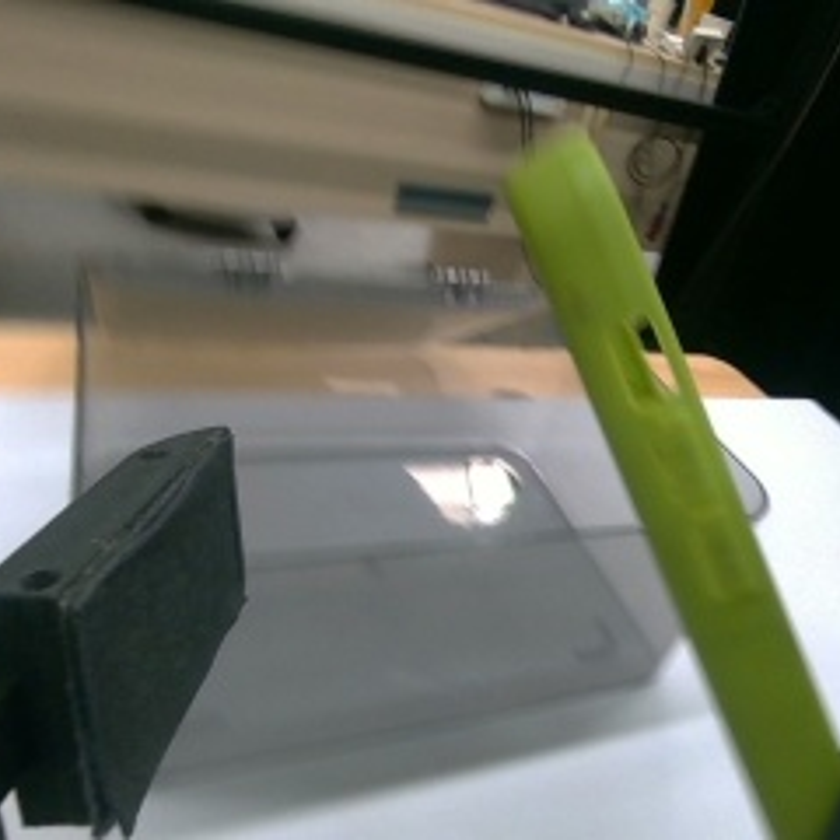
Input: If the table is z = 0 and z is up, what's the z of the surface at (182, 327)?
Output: 69 mm
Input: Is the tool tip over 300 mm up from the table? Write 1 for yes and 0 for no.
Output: 0
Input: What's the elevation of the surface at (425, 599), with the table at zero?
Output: 74 mm
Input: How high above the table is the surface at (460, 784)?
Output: 0 mm
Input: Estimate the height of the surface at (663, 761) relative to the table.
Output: 0 mm
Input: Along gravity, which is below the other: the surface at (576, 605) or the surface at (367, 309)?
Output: the surface at (576, 605)
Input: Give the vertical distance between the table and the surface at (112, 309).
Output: 78 mm
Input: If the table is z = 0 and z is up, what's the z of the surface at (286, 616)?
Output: 73 mm
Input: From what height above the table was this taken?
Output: 235 mm
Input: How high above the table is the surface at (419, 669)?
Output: 38 mm
